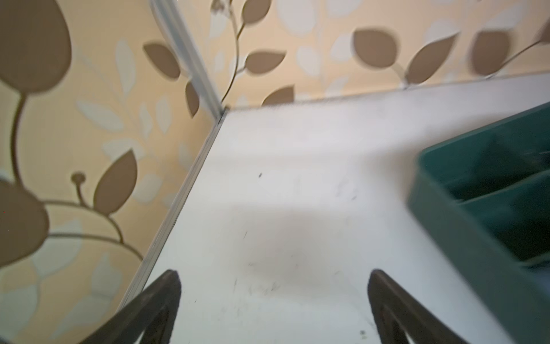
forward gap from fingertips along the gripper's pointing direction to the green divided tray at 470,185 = 179 mm
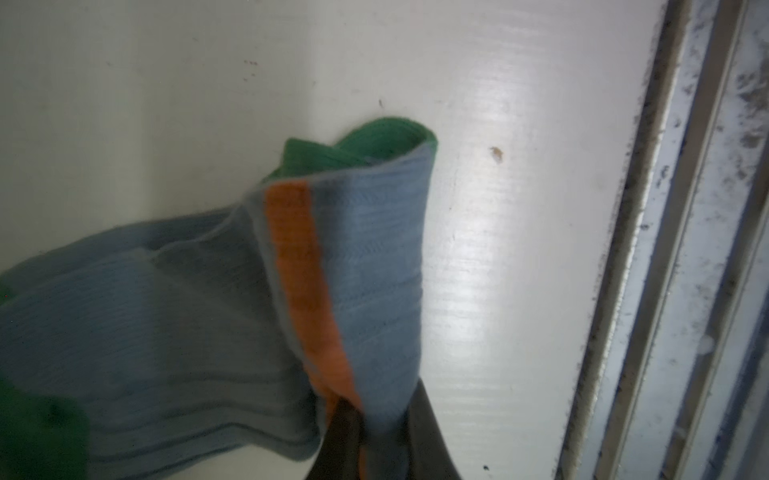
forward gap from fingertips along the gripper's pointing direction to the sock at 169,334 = 16 mm
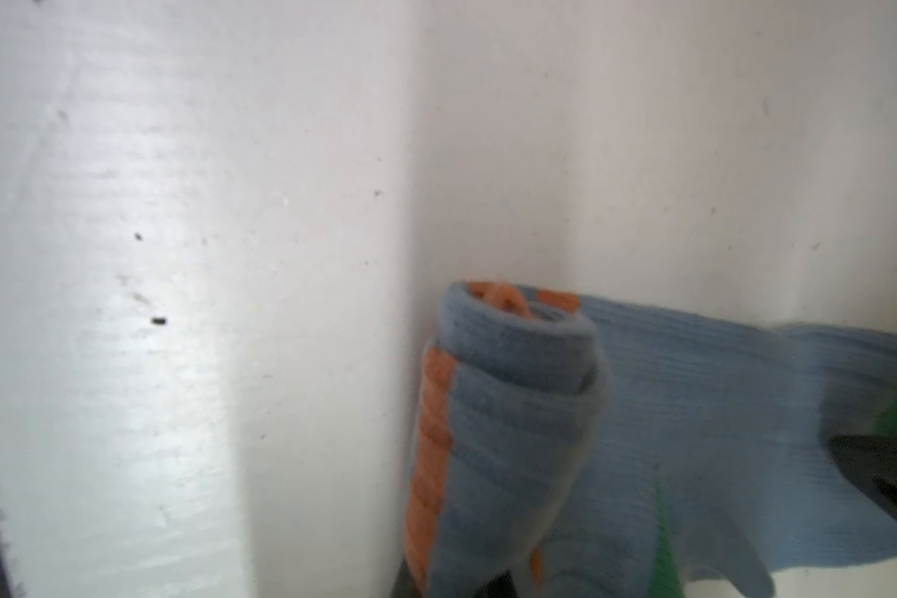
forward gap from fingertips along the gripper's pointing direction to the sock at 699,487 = 32 mm
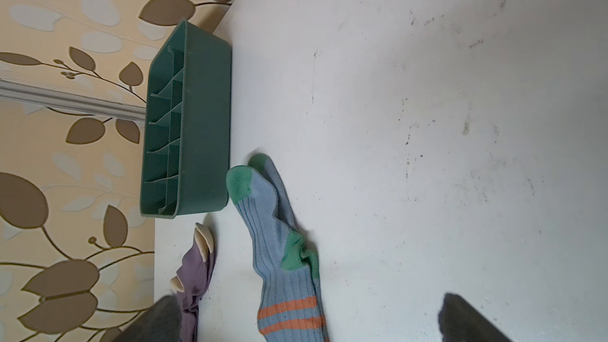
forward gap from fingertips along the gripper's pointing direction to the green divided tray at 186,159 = 301 mm
